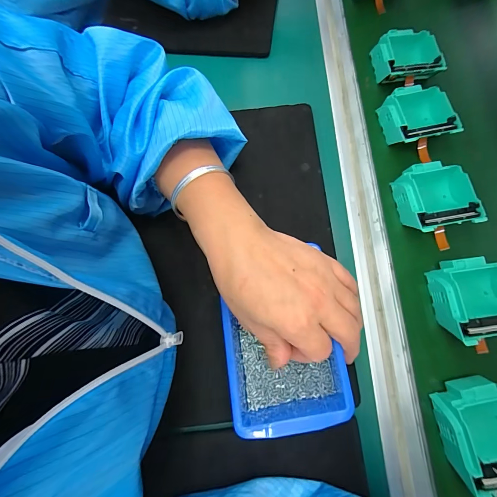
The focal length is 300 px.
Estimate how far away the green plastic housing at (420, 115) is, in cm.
37.6
